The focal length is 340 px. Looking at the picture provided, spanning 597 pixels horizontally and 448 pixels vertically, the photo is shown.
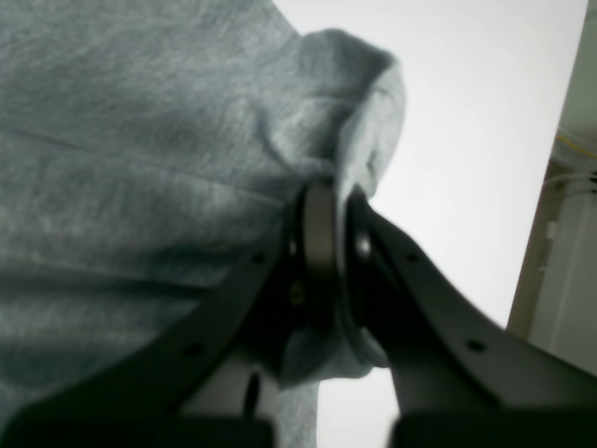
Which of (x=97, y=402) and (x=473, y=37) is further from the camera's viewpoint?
(x=473, y=37)

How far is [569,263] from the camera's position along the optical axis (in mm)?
1266

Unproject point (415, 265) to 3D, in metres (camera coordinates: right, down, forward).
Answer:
(0.028, 0.010, 0.078)

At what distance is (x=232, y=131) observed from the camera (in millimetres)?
144

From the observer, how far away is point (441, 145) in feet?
0.712

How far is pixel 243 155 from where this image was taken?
14.3cm

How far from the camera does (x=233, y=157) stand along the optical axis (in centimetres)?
14.4

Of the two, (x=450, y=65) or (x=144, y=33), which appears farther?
(x=450, y=65)

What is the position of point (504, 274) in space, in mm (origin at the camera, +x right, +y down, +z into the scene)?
(157, 39, 244)

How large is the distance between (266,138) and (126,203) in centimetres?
6.0

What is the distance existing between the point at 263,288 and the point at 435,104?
191mm

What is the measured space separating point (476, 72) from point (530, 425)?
0.241 metres

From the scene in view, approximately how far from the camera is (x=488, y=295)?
24.1 cm

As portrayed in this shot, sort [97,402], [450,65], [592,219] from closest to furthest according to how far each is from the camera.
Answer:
[97,402] → [450,65] → [592,219]

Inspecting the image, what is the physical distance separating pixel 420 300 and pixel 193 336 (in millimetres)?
44

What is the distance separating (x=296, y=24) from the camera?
0.597ft

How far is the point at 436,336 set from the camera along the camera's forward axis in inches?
2.30
